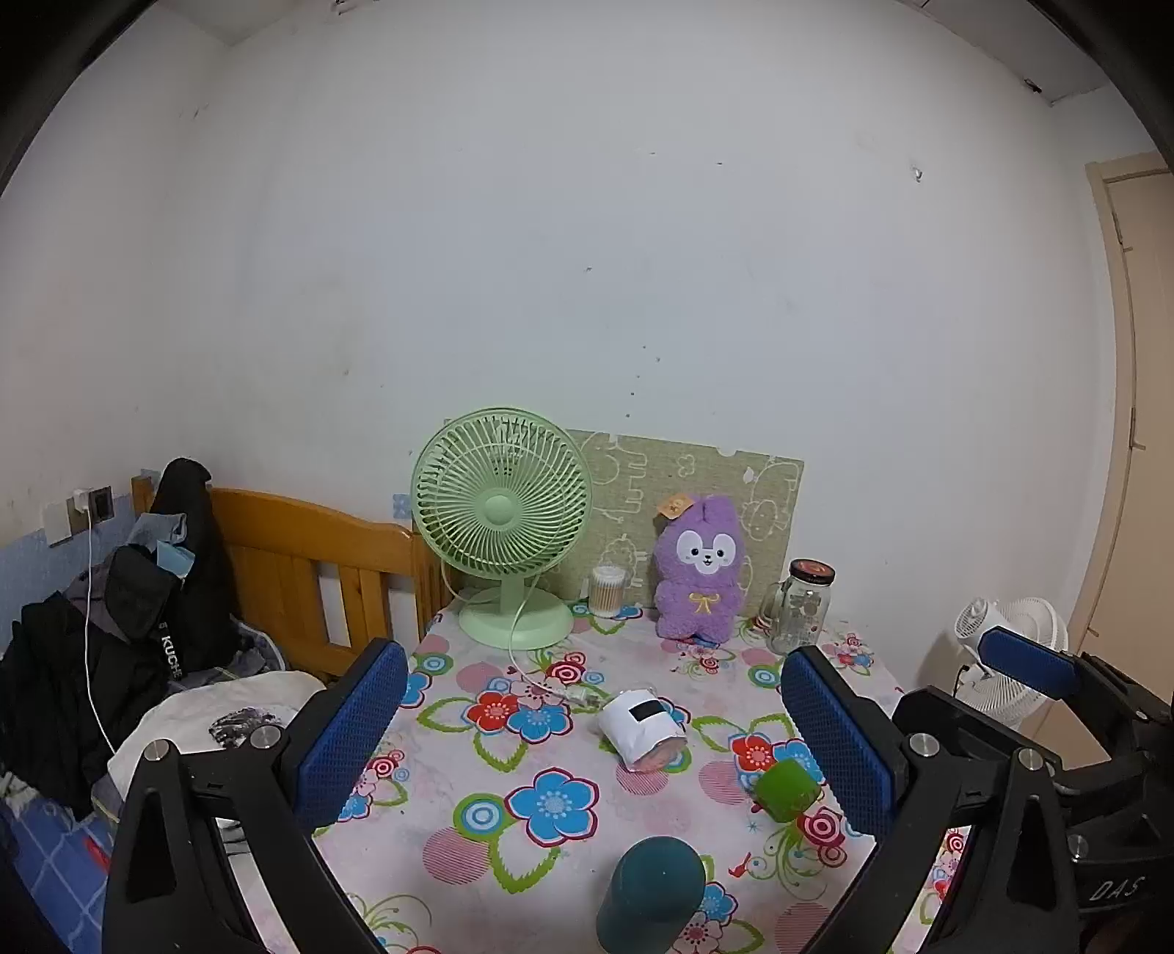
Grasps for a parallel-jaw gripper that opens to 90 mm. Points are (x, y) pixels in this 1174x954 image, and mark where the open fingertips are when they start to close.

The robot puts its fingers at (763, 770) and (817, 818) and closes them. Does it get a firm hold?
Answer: Yes

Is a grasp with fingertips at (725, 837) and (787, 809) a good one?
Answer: No

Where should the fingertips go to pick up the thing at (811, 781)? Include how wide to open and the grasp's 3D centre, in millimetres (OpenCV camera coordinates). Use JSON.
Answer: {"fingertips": [[751, 773], [812, 824]], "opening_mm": 88, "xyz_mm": [180, 272, 336]}

